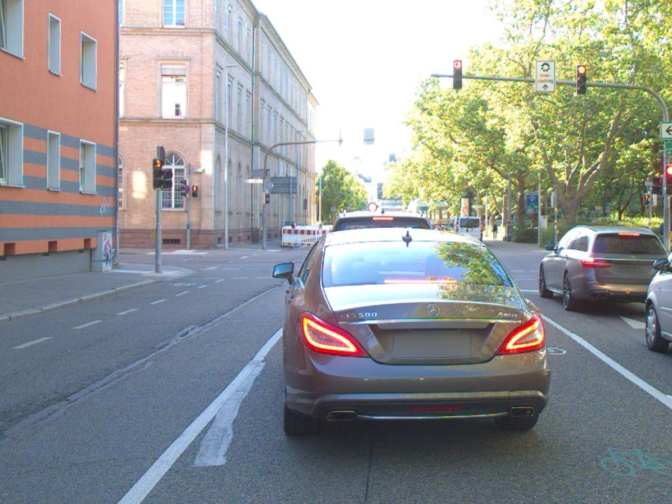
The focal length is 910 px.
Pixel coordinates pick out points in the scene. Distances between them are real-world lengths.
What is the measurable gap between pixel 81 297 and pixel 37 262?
4.70m

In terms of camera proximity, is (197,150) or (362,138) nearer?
(197,150)

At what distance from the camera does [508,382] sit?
220 inches

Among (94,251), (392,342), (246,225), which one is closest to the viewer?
(392,342)

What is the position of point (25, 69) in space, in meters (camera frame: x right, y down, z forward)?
(-6.99, -3.93, 21.03)

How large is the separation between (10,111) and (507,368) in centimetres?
1717

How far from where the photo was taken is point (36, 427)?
7.30 m

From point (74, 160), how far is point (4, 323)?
10.4 m

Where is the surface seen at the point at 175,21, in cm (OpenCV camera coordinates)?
(-781, -1074, 4477)

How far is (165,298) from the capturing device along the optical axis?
744 inches

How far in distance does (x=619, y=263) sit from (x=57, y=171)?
47.9 ft

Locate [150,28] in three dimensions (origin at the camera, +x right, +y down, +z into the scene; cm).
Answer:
(-898, -1035, 4467)

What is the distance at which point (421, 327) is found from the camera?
223 inches

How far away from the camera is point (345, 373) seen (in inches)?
220

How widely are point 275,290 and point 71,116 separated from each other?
25.0 feet

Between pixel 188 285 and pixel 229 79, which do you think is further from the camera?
pixel 229 79

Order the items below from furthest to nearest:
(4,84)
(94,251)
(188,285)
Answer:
(94,251) → (188,285) → (4,84)

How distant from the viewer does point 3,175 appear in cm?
2102

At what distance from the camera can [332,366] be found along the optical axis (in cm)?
572

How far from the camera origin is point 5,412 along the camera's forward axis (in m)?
7.89

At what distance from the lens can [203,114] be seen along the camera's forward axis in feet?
146

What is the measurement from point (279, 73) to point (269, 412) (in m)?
60.8
